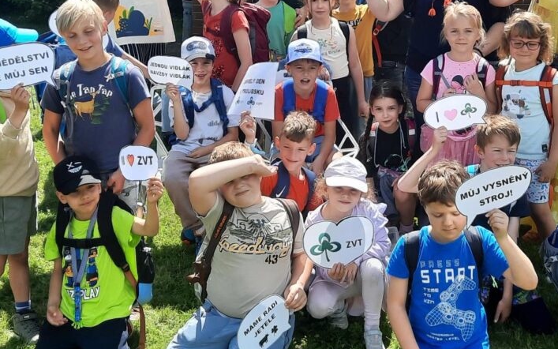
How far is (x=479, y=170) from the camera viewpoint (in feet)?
13.1

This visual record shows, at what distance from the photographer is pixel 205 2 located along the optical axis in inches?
207

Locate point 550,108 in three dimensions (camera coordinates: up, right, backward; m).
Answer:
(0.39, 1.63, -4.23)

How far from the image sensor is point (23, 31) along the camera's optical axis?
4160mm

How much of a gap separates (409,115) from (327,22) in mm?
901

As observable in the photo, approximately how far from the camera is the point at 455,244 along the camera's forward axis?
330 cm

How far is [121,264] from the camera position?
12.2 feet

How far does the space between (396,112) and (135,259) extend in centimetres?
192

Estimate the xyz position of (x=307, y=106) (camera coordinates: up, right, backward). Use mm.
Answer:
(448, 189, -4747)

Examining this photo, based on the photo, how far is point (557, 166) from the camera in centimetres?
445

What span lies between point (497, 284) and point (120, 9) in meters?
3.64

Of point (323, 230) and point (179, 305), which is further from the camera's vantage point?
point (179, 305)

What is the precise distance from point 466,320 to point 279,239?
39.0 inches

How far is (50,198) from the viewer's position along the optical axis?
5826mm

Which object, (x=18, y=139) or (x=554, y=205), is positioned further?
(x=554, y=205)

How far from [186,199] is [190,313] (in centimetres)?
90

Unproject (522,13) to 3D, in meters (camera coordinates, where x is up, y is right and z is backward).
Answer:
(0.98, 1.47, -4.25)

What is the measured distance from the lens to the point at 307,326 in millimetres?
4102

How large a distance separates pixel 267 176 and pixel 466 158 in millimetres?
1345

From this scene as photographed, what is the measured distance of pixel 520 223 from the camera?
4.98 meters
